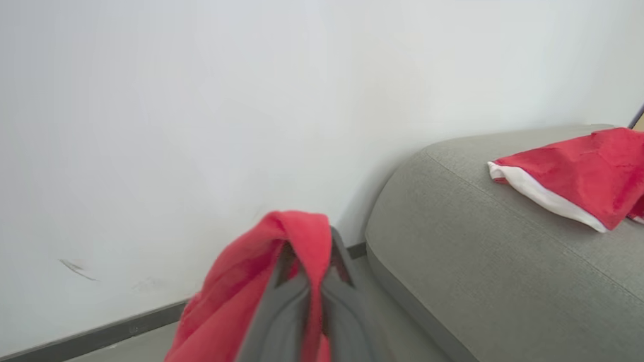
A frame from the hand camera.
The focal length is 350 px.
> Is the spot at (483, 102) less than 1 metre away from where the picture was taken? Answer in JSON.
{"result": true}
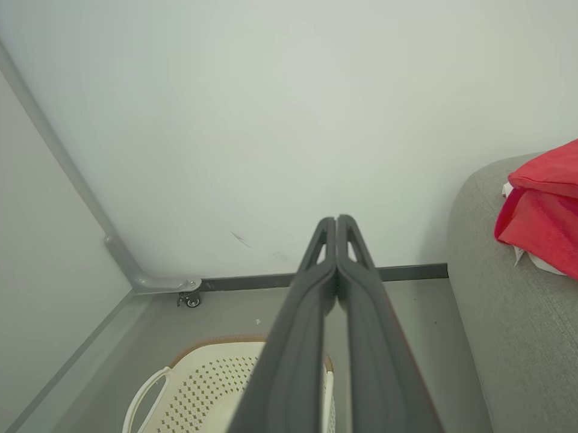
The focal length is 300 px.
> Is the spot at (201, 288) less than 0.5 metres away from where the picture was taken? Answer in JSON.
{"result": false}
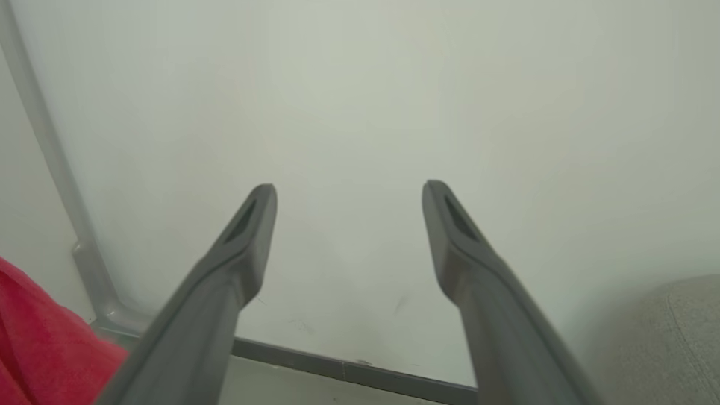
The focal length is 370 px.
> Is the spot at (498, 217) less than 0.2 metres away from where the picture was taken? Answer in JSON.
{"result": false}
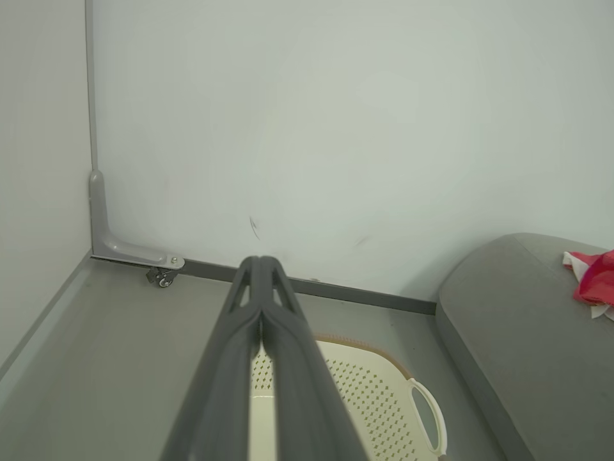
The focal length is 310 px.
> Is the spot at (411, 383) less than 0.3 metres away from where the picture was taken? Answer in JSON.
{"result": false}
